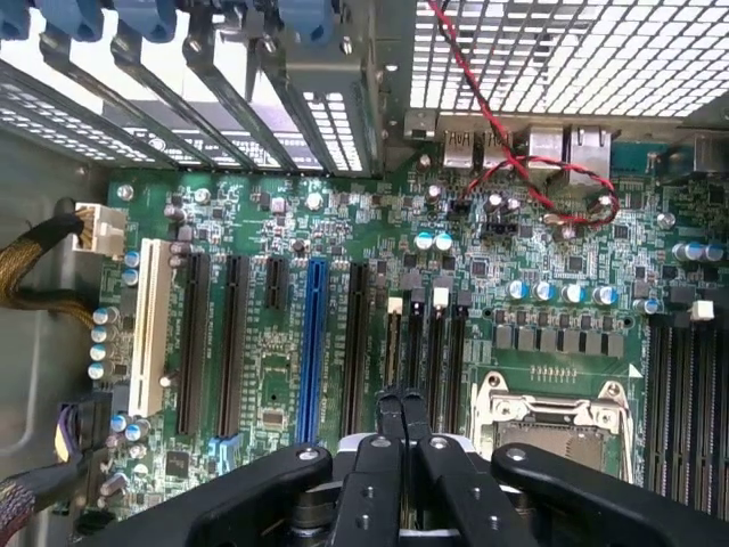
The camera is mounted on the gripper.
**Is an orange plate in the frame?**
no

**Give the pixel coordinates of the metal-framed processor socket.**
554,414

